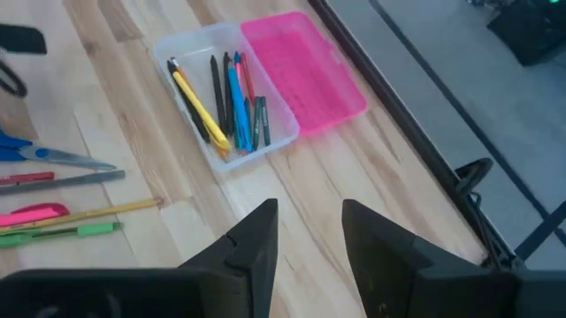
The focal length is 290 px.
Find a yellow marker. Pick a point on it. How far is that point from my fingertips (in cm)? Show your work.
Where the fingertips would meet: at (311, 210), depth ≈ 10.9 cm
Yellow marker: at (218, 138), depth ≈ 38.7 cm
Ahead = object depth - fingertip depth = 38.7 - 10.9 = 27.8 cm
Right of the fingertips ≈ -9.7 cm
Down from the fingertips ≈ -4.9 cm
Straight-line distance = √(ahead² + right² + down²) = √(27.8² + (-9.7)² + (-4.9)²) = 29.8 cm
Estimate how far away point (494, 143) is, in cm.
175.9
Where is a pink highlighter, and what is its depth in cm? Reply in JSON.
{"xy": [32, 213], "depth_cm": 30.8}
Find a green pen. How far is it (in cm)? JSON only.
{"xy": [19, 238], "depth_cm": 30.2}
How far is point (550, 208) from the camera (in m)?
1.662
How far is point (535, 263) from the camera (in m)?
1.475
